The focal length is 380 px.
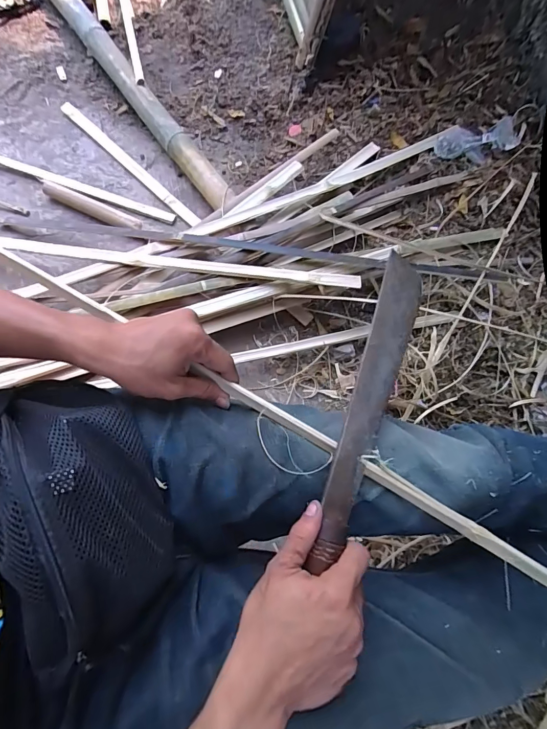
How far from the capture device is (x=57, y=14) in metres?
1.082

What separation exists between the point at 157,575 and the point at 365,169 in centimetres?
85.2

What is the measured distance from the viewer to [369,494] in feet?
1.192

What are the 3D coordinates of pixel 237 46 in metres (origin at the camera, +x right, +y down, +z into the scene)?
(-0.094, -0.839, 1.008)

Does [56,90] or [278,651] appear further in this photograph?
[56,90]

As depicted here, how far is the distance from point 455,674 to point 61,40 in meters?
1.588

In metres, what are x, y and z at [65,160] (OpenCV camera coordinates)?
(-0.507, -0.496, 0.930)

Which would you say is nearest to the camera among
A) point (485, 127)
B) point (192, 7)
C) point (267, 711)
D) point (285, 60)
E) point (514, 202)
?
point (267, 711)

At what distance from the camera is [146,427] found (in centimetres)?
35.2

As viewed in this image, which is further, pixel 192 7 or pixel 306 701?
pixel 192 7

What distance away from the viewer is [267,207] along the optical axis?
2.640 feet

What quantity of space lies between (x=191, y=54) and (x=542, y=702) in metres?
1.547

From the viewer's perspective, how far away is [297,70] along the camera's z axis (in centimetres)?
93.9

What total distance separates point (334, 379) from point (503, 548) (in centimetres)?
44.5

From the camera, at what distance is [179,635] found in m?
0.335

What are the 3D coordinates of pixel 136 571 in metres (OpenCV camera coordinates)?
(-0.106, 0.160, 0.294)

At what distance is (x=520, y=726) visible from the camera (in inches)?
22.93

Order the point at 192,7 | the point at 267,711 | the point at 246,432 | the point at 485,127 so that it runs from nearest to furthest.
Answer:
1. the point at 267,711
2. the point at 246,432
3. the point at 485,127
4. the point at 192,7

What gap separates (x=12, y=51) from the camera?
1055 millimetres

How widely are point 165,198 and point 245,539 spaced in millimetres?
778

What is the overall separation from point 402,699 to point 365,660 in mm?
46

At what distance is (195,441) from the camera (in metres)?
0.357

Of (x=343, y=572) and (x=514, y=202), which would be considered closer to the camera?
(x=343, y=572)
